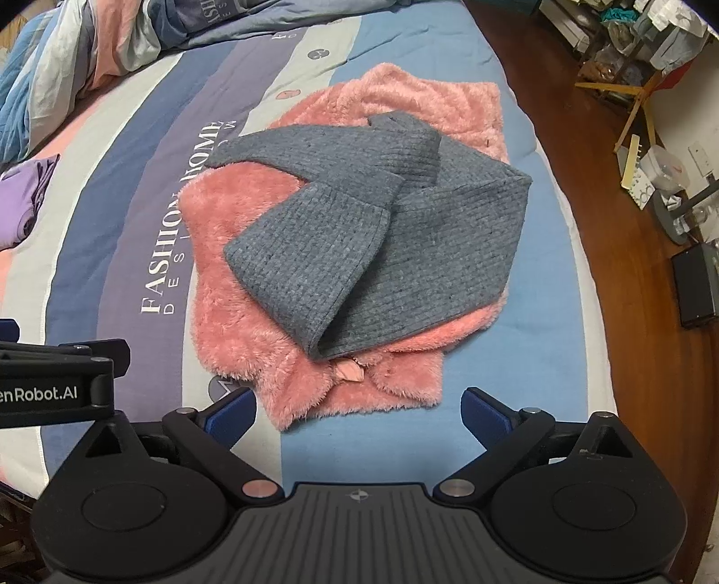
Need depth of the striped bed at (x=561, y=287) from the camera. ~39.3 centimetres
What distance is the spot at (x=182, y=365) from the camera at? ~34.6 centimetres
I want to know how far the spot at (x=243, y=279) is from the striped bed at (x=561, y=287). ~39.0 centimetres
